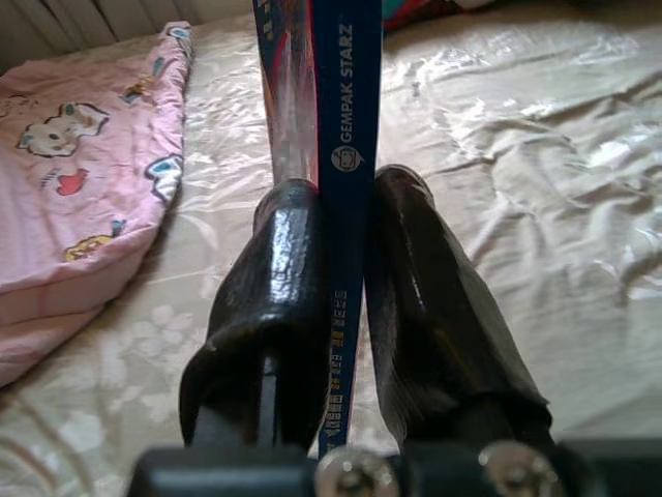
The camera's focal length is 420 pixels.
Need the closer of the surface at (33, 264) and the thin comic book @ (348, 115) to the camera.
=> The thin comic book @ (348, 115)
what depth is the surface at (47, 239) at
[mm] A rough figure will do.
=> About 630 millimeters
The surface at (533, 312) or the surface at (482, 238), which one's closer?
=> The surface at (533, 312)
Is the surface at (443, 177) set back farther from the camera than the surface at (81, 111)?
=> No
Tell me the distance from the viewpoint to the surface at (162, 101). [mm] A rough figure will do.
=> About 852 millimeters
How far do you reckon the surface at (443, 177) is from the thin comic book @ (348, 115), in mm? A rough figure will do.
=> About 593 millimeters
